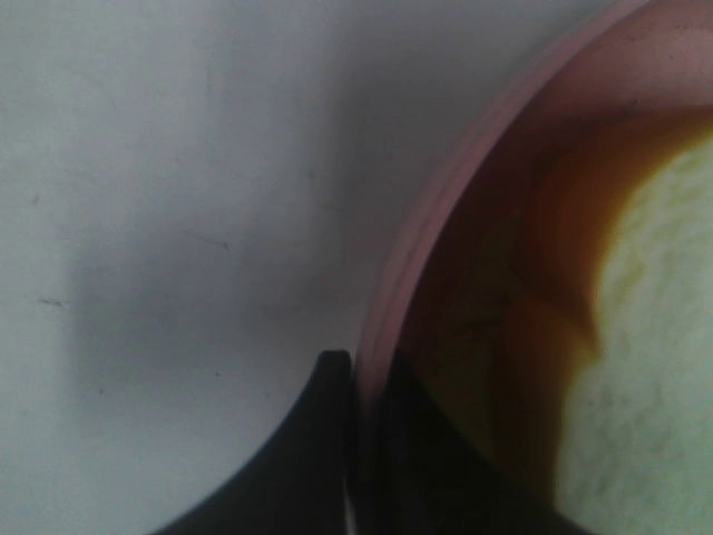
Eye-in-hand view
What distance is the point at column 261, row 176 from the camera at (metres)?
The point at column 261, row 176 appears at a camera distance of 0.153m.
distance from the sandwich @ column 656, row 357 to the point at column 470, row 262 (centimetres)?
The segment joining the sandwich @ column 656, row 357 and the point at column 470, row 262 has a length of 4.7cm.
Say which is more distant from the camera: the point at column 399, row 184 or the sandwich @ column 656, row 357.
Comparing the sandwich @ column 656, row 357 and the point at column 399, row 184, the more distant object is the point at column 399, row 184.
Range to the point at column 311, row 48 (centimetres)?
The estimated depth of the point at column 311, row 48 from the camera is 15.0cm.
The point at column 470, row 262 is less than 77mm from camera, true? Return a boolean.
False
